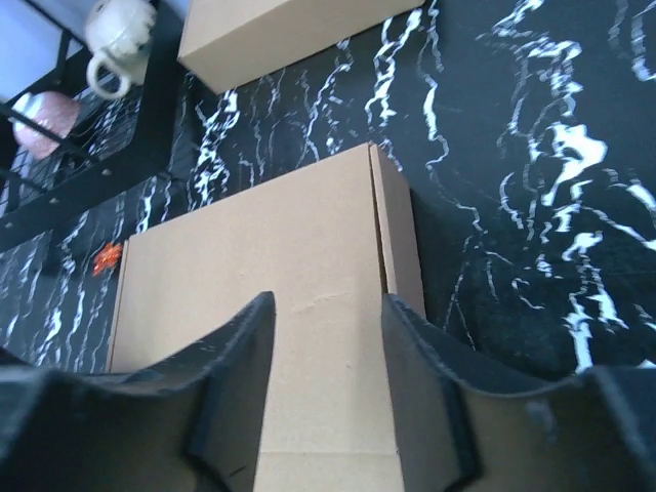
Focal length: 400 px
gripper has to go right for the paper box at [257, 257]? no
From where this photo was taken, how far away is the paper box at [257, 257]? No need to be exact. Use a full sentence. From where the picture was taken, the paper box at [257, 257] is about 278 millimetres away.
